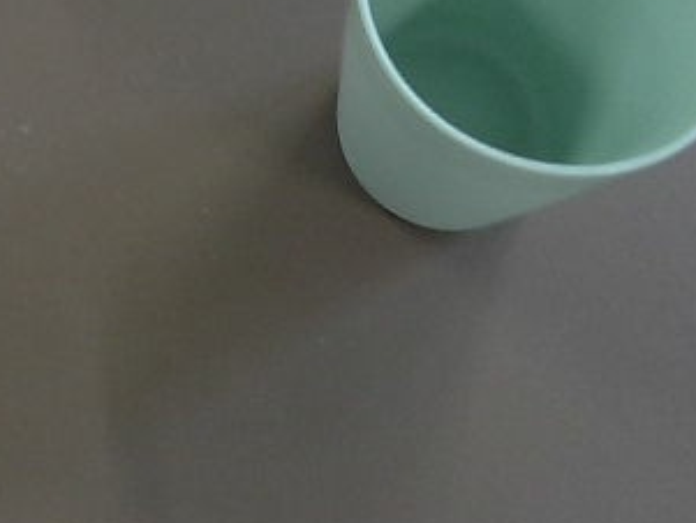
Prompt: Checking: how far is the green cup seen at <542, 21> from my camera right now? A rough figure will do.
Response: That's 0.26 m.

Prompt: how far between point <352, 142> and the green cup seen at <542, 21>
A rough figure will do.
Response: Close to 0.06 m.

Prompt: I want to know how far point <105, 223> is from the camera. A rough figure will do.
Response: It's 0.25 m away.

